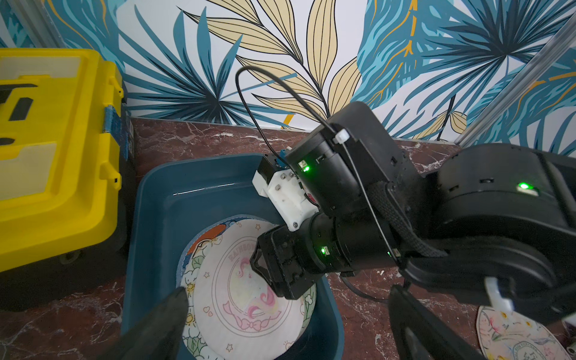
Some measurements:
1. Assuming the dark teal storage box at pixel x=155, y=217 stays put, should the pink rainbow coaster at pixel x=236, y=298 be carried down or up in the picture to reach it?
Up.
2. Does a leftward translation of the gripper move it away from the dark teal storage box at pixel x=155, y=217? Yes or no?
No.
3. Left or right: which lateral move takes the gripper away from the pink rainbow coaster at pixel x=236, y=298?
Right.
